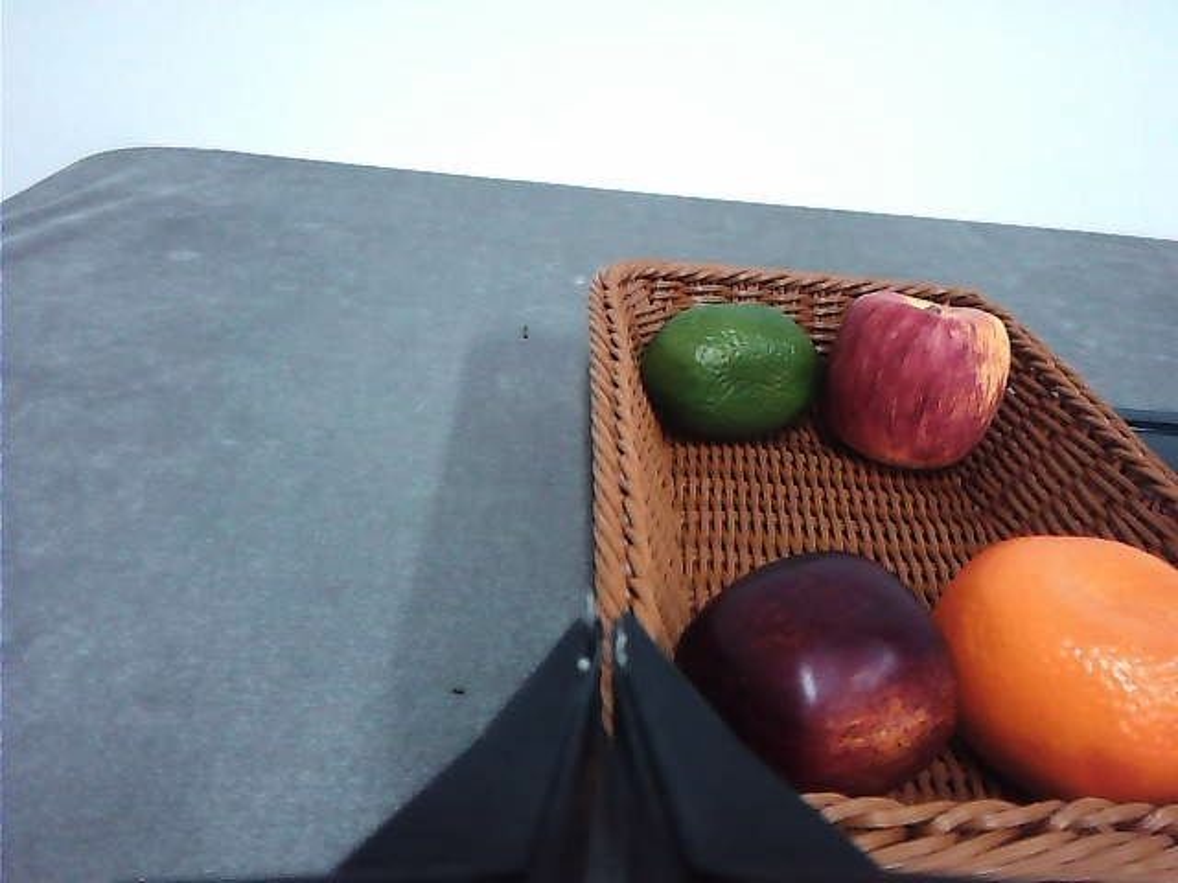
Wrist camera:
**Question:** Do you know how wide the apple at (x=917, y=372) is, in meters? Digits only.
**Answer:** 0.068

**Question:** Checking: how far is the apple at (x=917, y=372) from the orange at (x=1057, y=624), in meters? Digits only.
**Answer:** 0.137

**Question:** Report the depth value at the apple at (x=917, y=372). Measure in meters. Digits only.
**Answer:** 0.326

